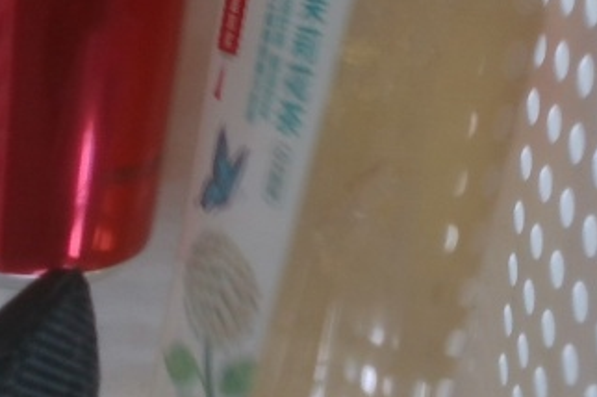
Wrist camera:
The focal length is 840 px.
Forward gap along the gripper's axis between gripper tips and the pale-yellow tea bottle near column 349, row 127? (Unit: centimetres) 5.5
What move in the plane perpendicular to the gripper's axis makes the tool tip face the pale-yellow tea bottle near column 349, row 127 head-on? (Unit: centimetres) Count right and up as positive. (-0.1, +0.5)
